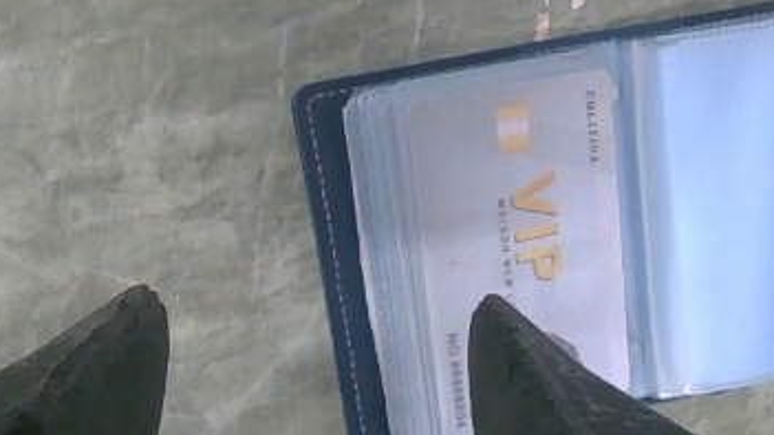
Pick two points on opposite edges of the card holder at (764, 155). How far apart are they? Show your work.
Real span ≈ 9.8 cm
Opposite edges: (630, 27), (697, 392)
Apparent span = √((697 − 630)² + (392 − 27)²) = 371 px
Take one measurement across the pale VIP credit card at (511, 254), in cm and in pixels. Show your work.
Real span ≈ 5.1 cm
Opposite edges: (424, 264), (621, 243)
Apparent span = √((621 − 424)² + (264 − 243)²) = 198 px
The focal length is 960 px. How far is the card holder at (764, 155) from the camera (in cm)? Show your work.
Depth = focal length × real span / apparent span = 960 × 9.8 / 371 = 25.4 cm
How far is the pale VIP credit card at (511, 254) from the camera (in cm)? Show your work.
Depth = focal length × real span / apparent span = 960 × 5.1 / 198 = 24.7 cm
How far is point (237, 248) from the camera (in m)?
0.232
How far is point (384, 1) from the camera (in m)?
0.230
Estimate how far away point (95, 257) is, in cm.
22.4
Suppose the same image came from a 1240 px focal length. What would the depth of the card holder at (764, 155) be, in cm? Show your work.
Depth = focal length × real span / apparent span = 1240 × 9.8 / 371 = 32.8 cm
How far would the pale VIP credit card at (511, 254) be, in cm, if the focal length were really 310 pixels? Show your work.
Depth = focal length × real span / apparent span = 310 × 5.1 / 198 = 8.0 cm
